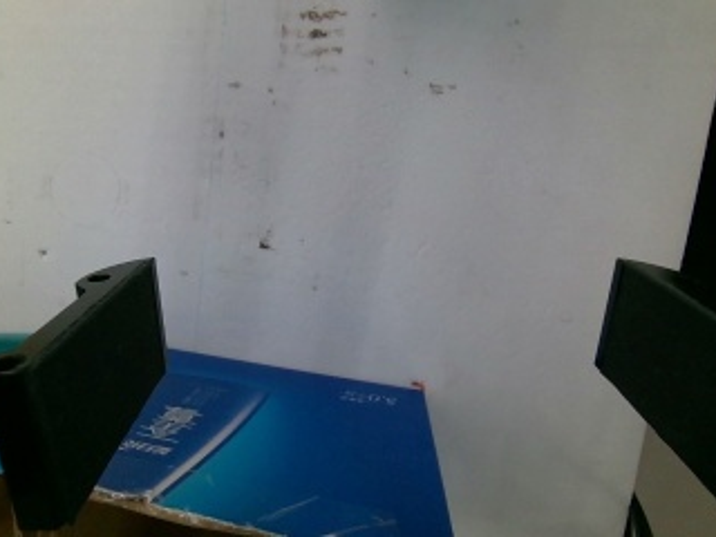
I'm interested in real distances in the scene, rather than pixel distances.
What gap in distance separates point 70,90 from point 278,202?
15.6 centimetres

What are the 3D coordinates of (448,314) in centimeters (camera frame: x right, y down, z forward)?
(5.7, 2.9, 31.3)

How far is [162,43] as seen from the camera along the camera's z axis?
304 millimetres

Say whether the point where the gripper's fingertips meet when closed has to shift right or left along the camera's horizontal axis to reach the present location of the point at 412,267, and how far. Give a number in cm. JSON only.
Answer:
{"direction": "right", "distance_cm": 3.0}

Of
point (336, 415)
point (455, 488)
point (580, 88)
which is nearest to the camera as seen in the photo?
point (336, 415)

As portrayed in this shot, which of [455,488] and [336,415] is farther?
[455,488]

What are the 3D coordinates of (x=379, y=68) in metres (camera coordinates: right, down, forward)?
(0.013, -0.123, 0.300)

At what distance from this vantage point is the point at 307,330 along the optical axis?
1.042 feet

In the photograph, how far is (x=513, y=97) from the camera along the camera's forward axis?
0.978 ft

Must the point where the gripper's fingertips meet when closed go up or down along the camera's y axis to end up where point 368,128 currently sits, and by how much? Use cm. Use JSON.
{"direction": "up", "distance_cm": 9.5}

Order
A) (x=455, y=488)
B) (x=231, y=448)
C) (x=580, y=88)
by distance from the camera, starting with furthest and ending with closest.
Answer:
(x=455, y=488), (x=580, y=88), (x=231, y=448)

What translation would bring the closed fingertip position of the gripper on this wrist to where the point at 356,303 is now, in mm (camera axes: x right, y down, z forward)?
(-6, 15, 201)

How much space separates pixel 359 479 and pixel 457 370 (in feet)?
0.446

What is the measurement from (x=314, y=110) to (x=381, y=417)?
0.618 ft

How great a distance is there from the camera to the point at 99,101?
1.014ft

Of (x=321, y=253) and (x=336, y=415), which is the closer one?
(x=336, y=415)

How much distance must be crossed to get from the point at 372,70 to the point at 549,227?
14.6cm

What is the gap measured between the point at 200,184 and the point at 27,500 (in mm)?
269

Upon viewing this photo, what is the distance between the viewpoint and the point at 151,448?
0.193 meters

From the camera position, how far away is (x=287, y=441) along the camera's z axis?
220mm

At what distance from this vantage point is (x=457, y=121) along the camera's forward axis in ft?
0.987

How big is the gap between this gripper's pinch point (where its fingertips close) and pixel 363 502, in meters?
0.107

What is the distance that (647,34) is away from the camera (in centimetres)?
29.1

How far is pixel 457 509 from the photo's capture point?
32.6cm

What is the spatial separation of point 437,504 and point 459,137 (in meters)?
0.208

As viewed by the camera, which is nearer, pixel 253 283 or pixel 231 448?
pixel 231 448

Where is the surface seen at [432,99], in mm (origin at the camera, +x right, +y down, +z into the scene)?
(46, -104, 300)
